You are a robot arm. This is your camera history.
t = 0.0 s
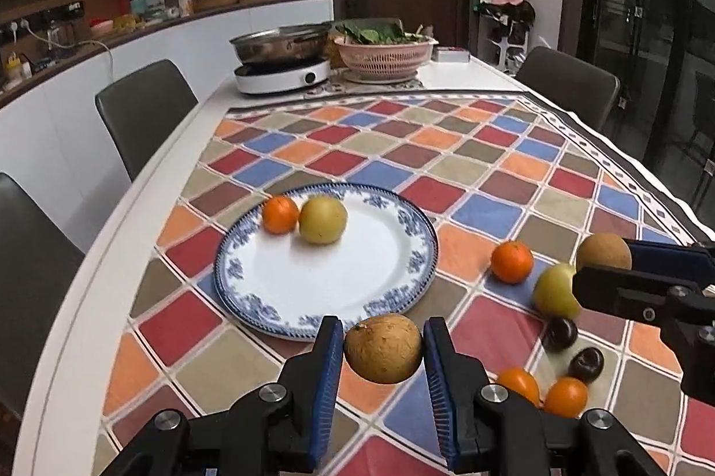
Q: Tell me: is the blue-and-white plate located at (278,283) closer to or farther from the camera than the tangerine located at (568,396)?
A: farther
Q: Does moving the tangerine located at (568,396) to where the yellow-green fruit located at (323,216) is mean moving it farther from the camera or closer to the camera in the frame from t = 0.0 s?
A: farther
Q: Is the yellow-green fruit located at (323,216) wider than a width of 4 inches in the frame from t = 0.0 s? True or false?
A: false
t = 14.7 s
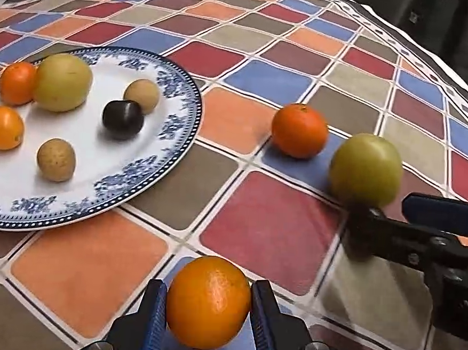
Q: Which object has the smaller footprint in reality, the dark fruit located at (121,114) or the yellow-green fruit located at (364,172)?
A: dark fruit
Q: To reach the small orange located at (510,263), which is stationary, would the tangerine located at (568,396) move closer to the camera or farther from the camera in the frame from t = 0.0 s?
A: farther
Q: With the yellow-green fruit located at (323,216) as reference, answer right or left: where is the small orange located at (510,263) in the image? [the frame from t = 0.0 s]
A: right
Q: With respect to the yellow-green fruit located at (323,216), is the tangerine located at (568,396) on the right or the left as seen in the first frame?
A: right
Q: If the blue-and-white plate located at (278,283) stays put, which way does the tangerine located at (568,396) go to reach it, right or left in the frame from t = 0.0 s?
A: left
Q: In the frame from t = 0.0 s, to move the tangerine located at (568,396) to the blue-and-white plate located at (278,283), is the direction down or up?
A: up
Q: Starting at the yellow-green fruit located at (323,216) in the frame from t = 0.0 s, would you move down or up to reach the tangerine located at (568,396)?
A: down
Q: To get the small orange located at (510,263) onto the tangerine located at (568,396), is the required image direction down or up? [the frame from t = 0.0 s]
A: down
